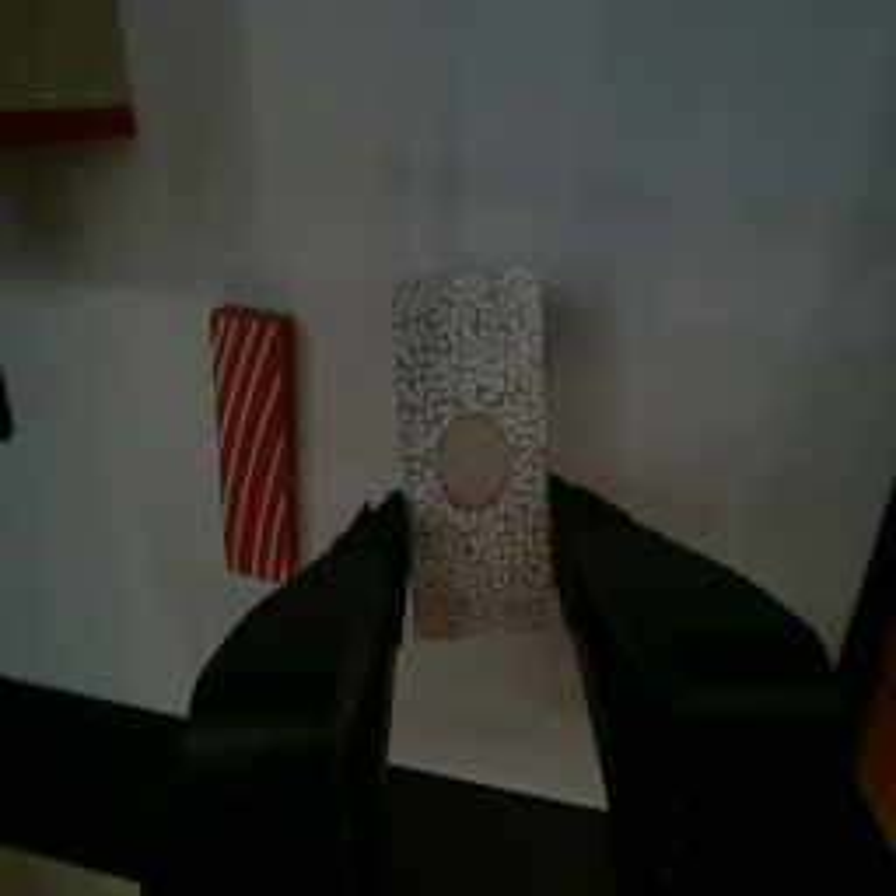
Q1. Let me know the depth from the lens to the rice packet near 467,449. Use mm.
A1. 132

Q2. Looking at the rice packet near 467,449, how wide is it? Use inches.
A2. 1.3

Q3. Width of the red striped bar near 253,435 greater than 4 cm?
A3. No

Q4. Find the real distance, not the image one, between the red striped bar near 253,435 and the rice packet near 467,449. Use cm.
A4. 9.7

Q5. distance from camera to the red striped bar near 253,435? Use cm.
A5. 19.6

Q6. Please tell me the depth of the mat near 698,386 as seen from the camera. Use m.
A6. 0.171

